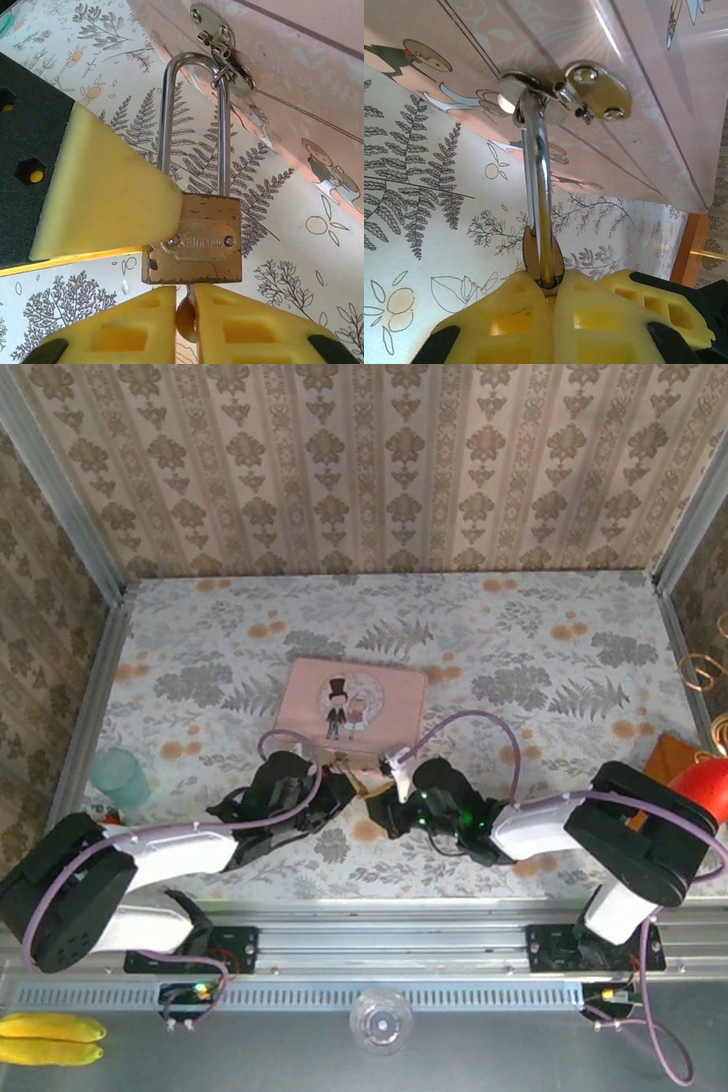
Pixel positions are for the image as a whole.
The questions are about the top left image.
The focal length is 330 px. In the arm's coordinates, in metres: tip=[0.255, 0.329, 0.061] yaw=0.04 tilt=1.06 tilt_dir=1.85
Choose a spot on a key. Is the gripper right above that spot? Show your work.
Key: at (184, 318)
Going straight down, the gripper lands at: (232, 325)
Error right in the picture ≈ 0.000 m
Error up in the picture ≈ -0.005 m (as if seen from straight overhead; perspective puts the point's pixel above the landing spot)
Picture right, in the arm's axes = (cos(yaw), sin(yaw)) = (cos(0.04), sin(0.04)) = (0.999, 0.040)
Picture up, in the arm's axes = (-sin(yaw), cos(yaw)) = (-0.040, 0.999)
Move = error right × picture right + error up × picture up = 0.000 × (0.999, 0.040) + (-0.005) × (-0.040, 0.999) = (0.000, -0.005) m
Goal = tip + move = (0.255, 0.329) + (0.000, -0.005) = (0.255, 0.324) m
Distance to move = √(0.000² + (-0.005)²) = 0.005 m
Lined up (within 0.02 m)? 0.005 < 0.02, so yes
